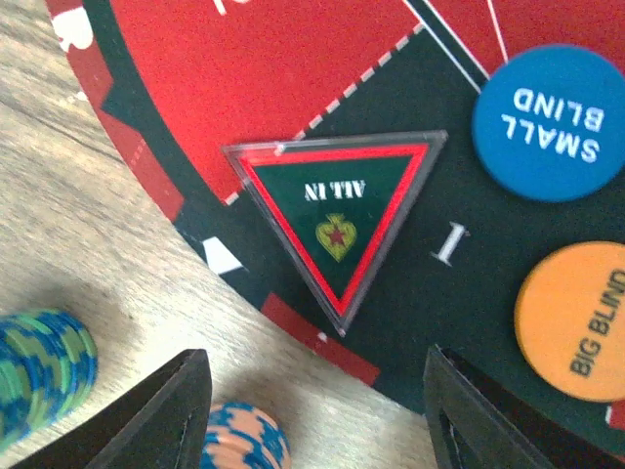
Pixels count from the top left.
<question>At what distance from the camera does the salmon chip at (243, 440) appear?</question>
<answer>around 10.9 cm</answer>
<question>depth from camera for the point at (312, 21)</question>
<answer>around 12.5 cm</answer>
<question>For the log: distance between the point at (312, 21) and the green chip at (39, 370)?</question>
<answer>around 13.9 cm</answer>
